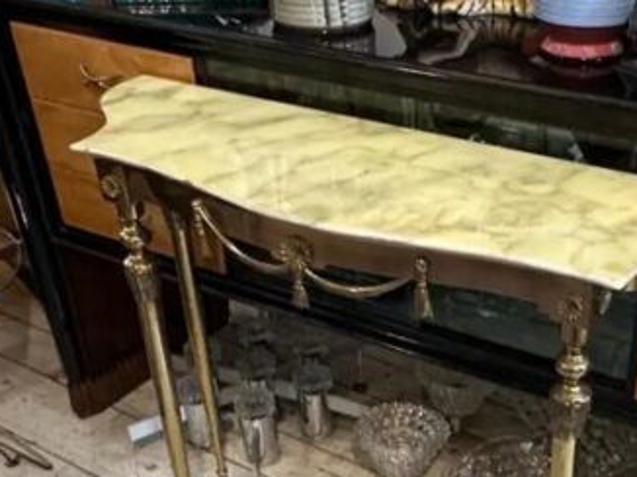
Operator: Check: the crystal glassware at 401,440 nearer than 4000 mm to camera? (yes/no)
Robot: yes
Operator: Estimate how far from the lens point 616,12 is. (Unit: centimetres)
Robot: around 134.1 cm
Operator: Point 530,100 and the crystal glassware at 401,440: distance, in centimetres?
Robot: around 77.6 cm
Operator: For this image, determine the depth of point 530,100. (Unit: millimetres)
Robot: around 1302 mm
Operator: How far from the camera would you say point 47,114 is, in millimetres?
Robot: around 1746 mm
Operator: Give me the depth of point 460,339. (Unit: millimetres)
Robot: around 1540 mm
